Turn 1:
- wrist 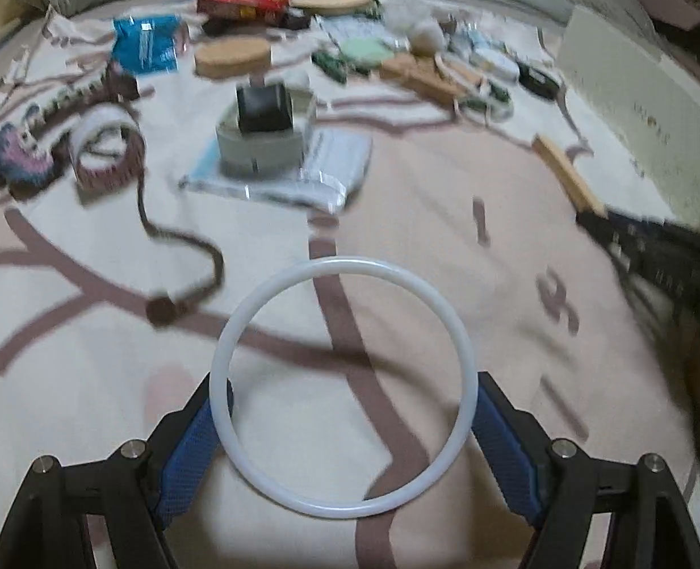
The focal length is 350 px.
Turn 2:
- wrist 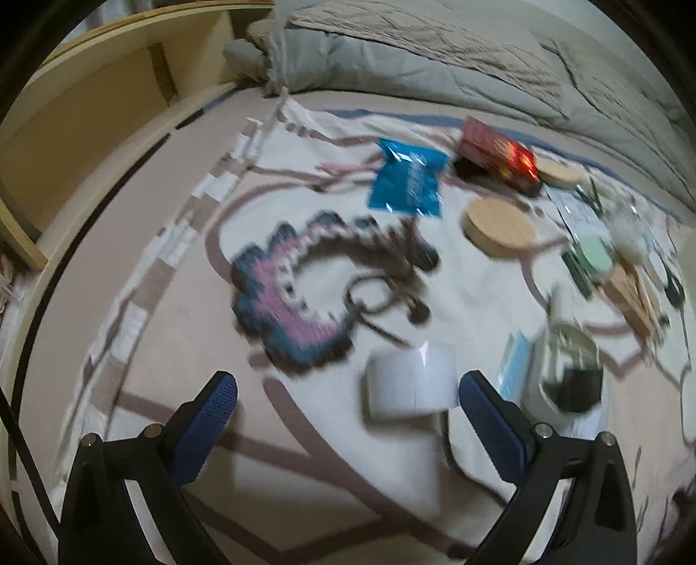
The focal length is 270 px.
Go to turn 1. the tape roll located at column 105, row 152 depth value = 0.174 m
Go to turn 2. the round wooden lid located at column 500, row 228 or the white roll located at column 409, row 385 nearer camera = The white roll
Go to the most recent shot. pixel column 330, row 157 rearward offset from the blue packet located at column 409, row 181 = 0.051 m
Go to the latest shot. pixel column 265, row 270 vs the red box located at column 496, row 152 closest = Pixel column 265, row 270
